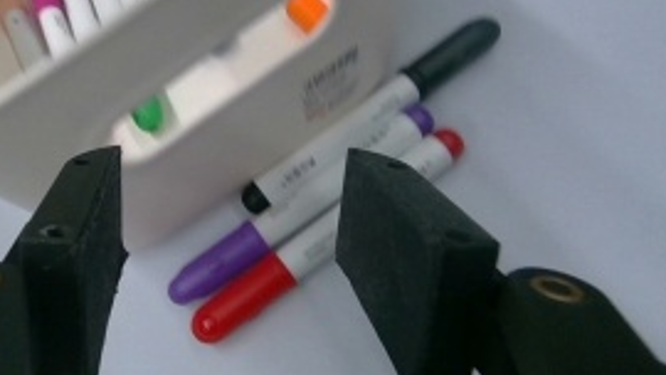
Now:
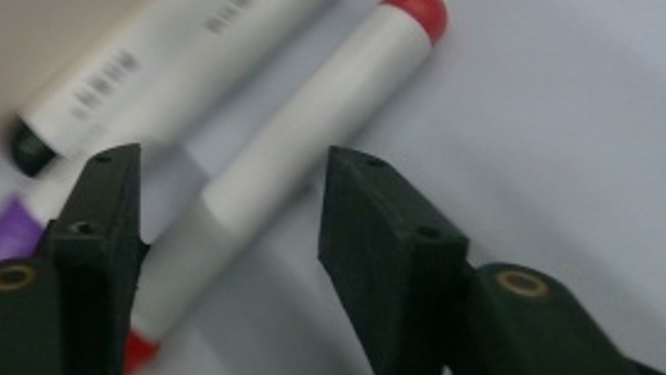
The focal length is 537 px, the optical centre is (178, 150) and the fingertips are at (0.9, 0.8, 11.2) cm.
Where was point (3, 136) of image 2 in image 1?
[242, 190]
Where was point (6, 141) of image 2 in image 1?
[242, 193]
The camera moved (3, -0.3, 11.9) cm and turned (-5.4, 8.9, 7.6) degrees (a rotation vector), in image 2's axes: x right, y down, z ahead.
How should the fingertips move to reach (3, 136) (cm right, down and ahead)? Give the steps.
Same point in image 1: (242, 190)
Lens distortion: small
Without the rotation = (242, 190) rotated by (5.4, -8.9, -7.6) degrees = (160, 136)
Disparity in x = 160 - 3 = 157 px
Pixels from centre = 160 - 178 = -18 px
Depth = (focal length * move right - pixels from centre * move ahead) / disparity = (537 * 3 - (-18) * 11.9) / 157 = (1611 - (-214.2)) / 157 = 1825.2 / 157 = 11.6 cm
Right of the camera = (x - centre x) * depth / focal length = (3 - 178) * 11.6 / 537 = -3.8 cm
Down from the camera = (y - centre y) * depth / focal length = (136 - 150) * 11.6 / 537 = -0.3 cm
From the fingertips = (right, down, depth) - fingertips = (-3.8, -0.3, 11.6) - (0.9, 0.8, 11.2) = (-4.7, -1.1, 0.4) cm
If I closed now, would that point be between the fingertips? maybe
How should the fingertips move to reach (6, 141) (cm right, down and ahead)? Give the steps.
Same point in image 1: (242, 193)
Lens distortion: small
Without the rotation = (242, 193) rotated by (5.4, -8.9, -7.6) degrees = (160, 139)
Disparity in x = 160 - 6 = 154 px
Pixels from centre = 160 - 178 = -18 px
Depth = (focal length * move right - pixels from centre * move ahead) / disparity = (537 * 3 - (-18) * 11.9) / 154 = (1611 - (-214.2)) / 154 = 1825.2 / 154 = 11.9 cm
Right of the camera = (x - centre x) * depth / focal length = (6 - 178) * 11.9 / 537 = -3.8 cm
Down from the camera = (y - centre y) * depth / focal length = (141 - 150) * 11.9 / 537 = -0.2 cm
From the fingertips = (right, down, depth) - fingertips = (-3.8, -0.2, 11.9) - (0.9, 0.8, 11.2) = (-4.7, -1.0, 0.7) cm
If I closed now, would that point be between the fingertips? maybe
